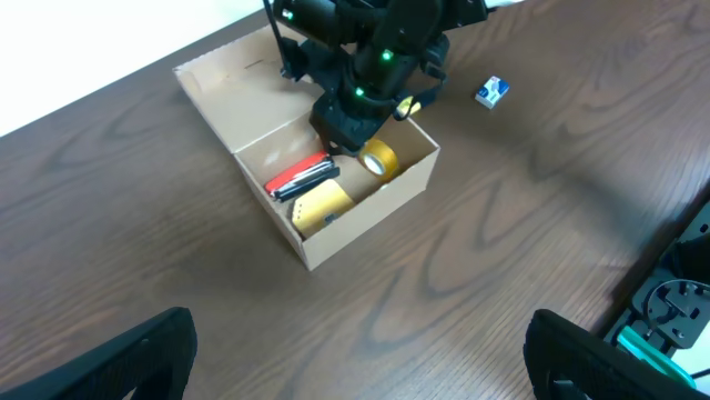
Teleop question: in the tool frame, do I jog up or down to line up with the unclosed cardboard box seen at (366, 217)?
down

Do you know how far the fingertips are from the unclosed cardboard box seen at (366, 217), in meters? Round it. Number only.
0.33

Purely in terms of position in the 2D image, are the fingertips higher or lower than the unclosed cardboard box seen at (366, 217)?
lower

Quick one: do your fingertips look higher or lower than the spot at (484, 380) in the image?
higher

